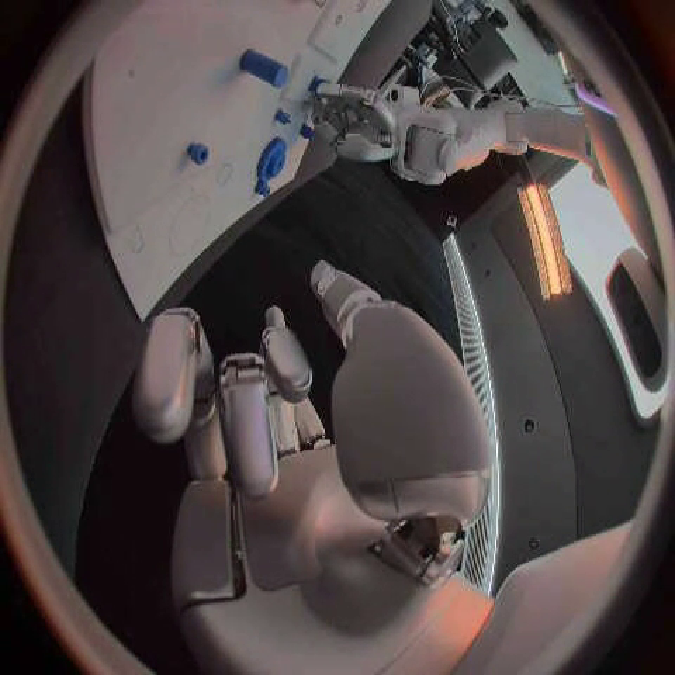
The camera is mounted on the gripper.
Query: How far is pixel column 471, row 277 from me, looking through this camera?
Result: 1.95 metres
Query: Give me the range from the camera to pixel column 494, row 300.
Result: 1.52 metres
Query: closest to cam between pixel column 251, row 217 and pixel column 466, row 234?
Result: pixel column 251, row 217
